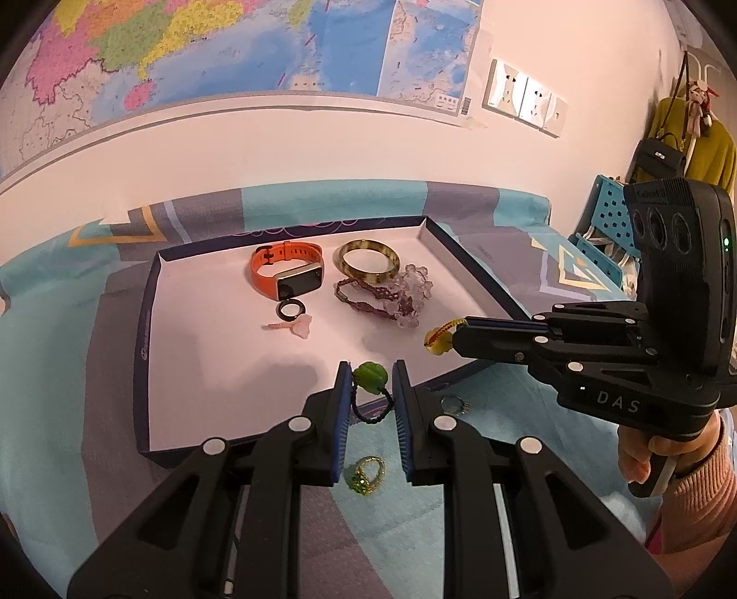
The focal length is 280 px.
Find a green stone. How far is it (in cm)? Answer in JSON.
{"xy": [366, 475], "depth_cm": 14.3}
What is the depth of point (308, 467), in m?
0.065
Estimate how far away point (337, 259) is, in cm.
28.1
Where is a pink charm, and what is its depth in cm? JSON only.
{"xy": [300, 326], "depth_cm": 20.9}
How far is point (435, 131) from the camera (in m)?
0.346
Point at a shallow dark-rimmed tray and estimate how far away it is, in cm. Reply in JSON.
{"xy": [143, 332], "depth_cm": 15.1}
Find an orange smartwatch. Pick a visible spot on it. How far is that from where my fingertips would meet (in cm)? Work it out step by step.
Where the fingertips would meet: at (369, 371), depth ~ 13.1 cm
Orange smartwatch: at (286, 272), depth ~ 21.7 cm
Ahead = object depth - fingertip depth = 21.7 - 13.1 = 8.6 cm
Right of the fingertips ~ -6.6 cm
Down from the fingertips ~ -5.5 cm
Distance = sqrt(ahead**2 + right**2 + down**2) = sqrt(8.6**2 + (-6.6)**2 + (-5.5)**2) = 12.2 cm
